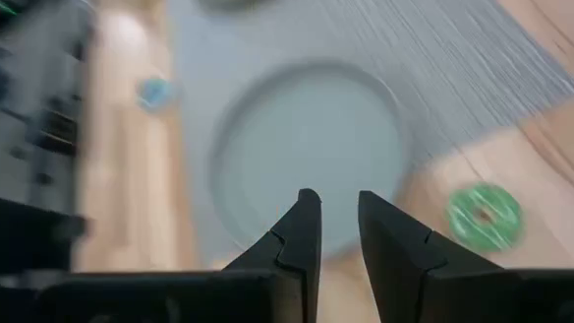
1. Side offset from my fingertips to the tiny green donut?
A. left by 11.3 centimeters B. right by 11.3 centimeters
B. right by 11.3 centimeters
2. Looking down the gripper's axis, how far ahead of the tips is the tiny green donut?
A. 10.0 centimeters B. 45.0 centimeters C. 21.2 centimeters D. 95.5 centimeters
A. 10.0 centimeters
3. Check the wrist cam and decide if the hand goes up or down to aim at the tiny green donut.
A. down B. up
A. down
